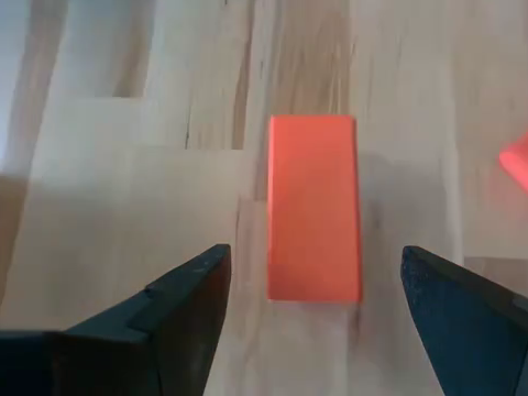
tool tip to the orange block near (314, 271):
0.5 centimetres
